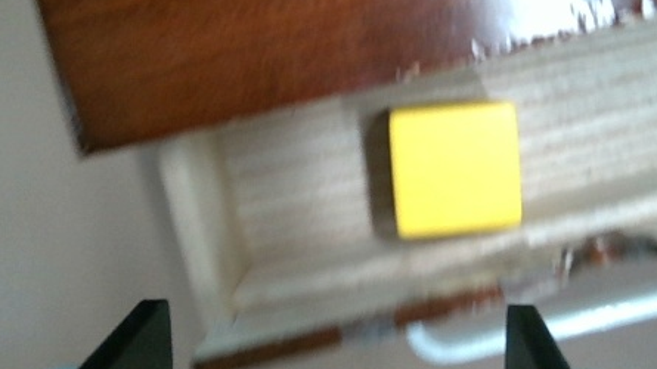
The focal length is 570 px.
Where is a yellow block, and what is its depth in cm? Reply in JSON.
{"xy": [455, 152], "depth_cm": 21.7}
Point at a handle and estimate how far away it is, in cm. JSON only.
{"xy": [461, 340], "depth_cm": 24.4}
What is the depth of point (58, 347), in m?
0.294
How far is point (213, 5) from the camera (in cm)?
18.1
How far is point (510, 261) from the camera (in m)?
0.221
